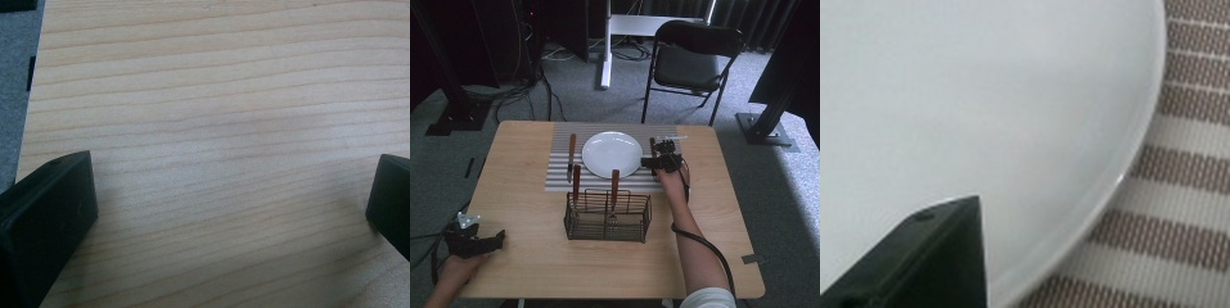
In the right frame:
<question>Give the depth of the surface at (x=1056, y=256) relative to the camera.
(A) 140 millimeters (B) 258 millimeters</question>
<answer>(A)</answer>
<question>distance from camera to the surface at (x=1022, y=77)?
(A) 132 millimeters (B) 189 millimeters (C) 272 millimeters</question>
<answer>(B)</answer>
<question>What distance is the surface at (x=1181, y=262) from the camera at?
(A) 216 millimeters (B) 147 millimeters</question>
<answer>(B)</answer>
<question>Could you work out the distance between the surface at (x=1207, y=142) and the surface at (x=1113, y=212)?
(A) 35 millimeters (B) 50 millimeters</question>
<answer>(A)</answer>
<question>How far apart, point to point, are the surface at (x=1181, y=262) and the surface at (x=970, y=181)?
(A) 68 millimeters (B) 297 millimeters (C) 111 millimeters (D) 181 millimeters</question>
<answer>(A)</answer>
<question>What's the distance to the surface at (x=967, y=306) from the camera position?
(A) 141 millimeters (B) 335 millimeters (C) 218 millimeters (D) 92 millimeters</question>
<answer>(D)</answer>
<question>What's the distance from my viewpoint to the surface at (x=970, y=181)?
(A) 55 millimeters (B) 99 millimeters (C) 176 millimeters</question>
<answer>(C)</answer>
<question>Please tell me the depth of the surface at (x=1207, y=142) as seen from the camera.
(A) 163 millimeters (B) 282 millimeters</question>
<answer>(A)</answer>
